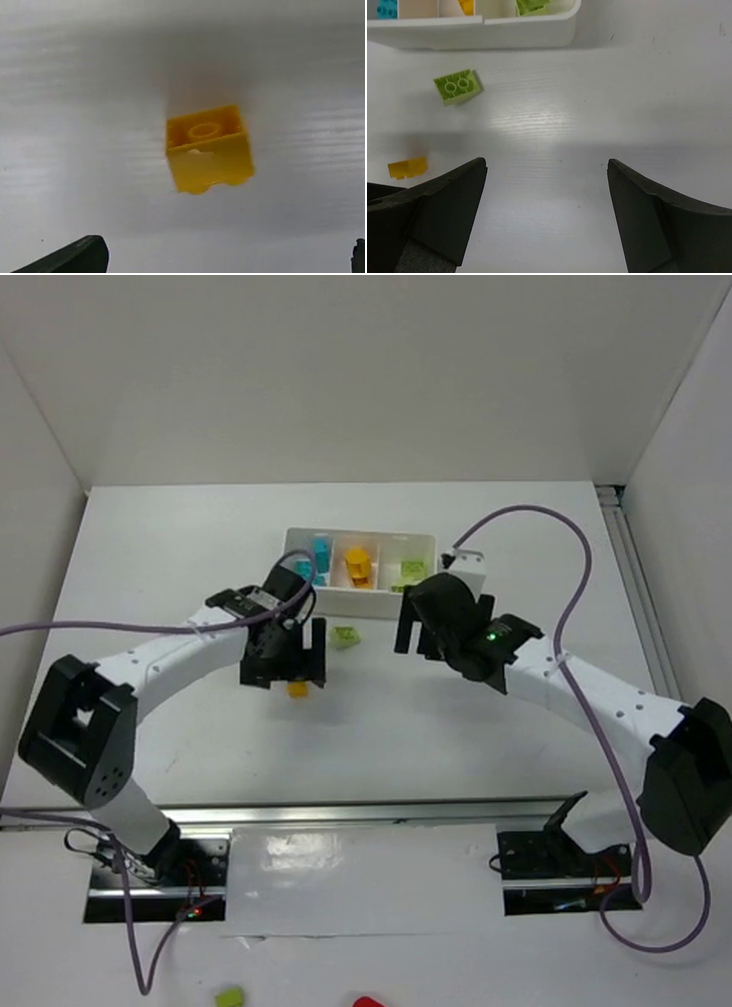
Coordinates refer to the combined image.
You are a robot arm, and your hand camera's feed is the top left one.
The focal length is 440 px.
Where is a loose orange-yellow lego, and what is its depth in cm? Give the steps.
Position in the image: (209, 148)
Endpoints: (168, 159), (247, 141)
Size in the image = √((247 - 168)² + (159 - 141)²) = 81 px
Real size ≈ 3.1 cm
Distance from the camera = focal length × real size / size in the image = 440 × 3.1 / 81 = 16.8 cm
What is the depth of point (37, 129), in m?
0.182
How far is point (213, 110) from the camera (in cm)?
18.7
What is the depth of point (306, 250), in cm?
23.6
